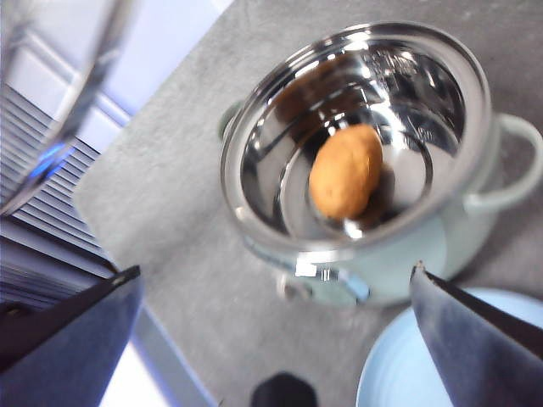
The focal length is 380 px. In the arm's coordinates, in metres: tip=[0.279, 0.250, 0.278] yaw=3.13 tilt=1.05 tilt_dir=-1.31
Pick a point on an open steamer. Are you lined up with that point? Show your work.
Open steamer: pixel (409, 246)
Where the gripper would land, going straight down: (402, 395)
Gap right in the picture ≈ 0.037 m
Gap up in the picture ≈ 0.077 m
Picture right, in the arm's axes = (cos(yaw), sin(yaw)) = (cos(3.13), sin(3.13)) = (-1.000, 0.012)
Picture up, in the arm's axes = (-sin(yaw), cos(yaw)) = (-0.012, -1.000)
Move = gap right · picture right + gap up · picture up = 0.037 · (-1.000, 0.012) + 0.077 · (-0.012, -1.000) = (-0.038, -0.077) m
New position = tip + move = (0.279, 0.250) + (-0.038, -0.077) = (0.241, 0.173) m
Length of the move = √((-0.038)² + (-0.077)²) = 0.086 m
Lined up (within 0.02 m)? 0.086 ≥ 0.02, so no
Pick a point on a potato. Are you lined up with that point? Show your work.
Potato: pixel (345, 172)
Where the gripper would land, going straight down: (402, 395)
Gap right in the picture ≈ -0.002 m
Gap up in the picture ≈ 0.164 m
Picture right, in the arm's axes = (cos(yaw), sin(yaw)) = (cos(3.13), sin(3.13)) = (-1.000, 0.012)
Picture up, in the arm's axes = (-sin(yaw), cos(yaw)) = (-0.012, -1.000)
Move = gap right · picture right + gap up · picture up = -0.002 · (-1.000, 0.012) + 0.164 · (-0.012, -1.000) = (0.000, -0.164) m
New position = tip + move = (0.279, 0.250) + (0.000, -0.164) = (0.279, 0.086) m
Length of the move = √(0.000² + (-0.164)²) = 0.164 m
Lined up (within 0.02 m)? 0.164 ≥ 0.02, so no
